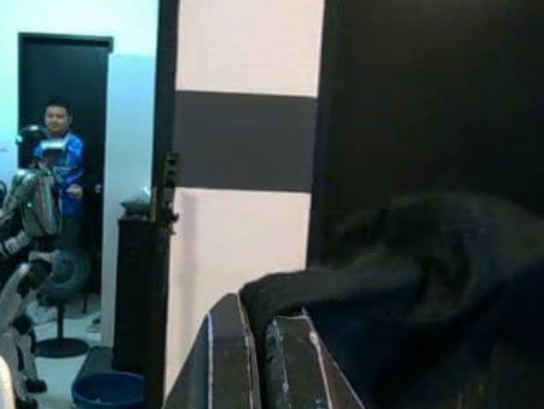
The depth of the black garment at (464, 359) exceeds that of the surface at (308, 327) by 39 mm.
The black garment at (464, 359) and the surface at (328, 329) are 33 mm apart.
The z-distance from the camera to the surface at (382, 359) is 119 mm.
